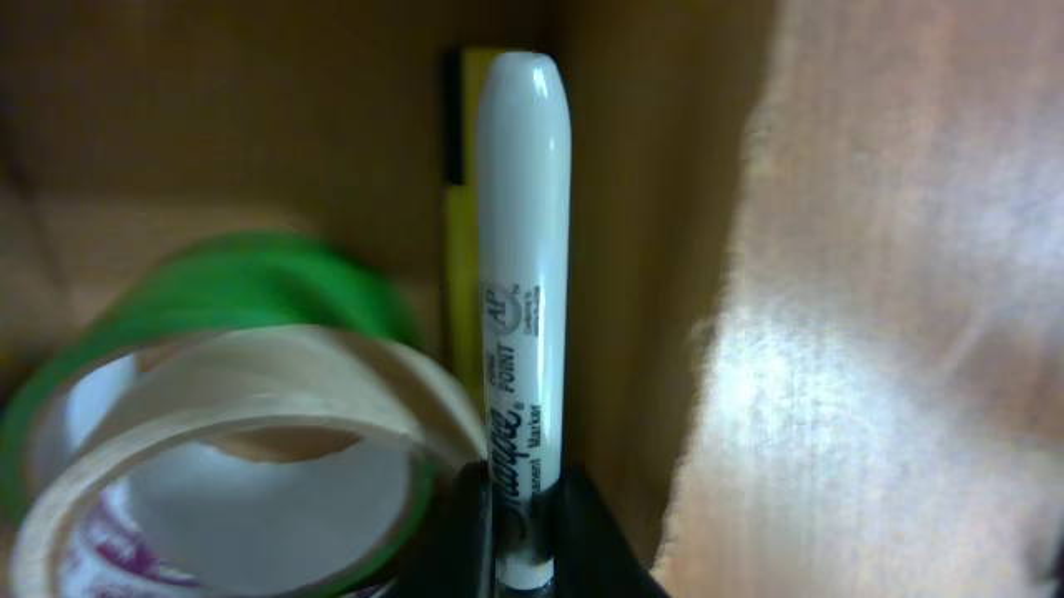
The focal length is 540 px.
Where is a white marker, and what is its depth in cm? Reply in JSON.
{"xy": [522, 127], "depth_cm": 6.0}
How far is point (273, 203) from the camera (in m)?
0.15
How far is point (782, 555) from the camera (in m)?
0.27
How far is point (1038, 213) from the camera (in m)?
0.21
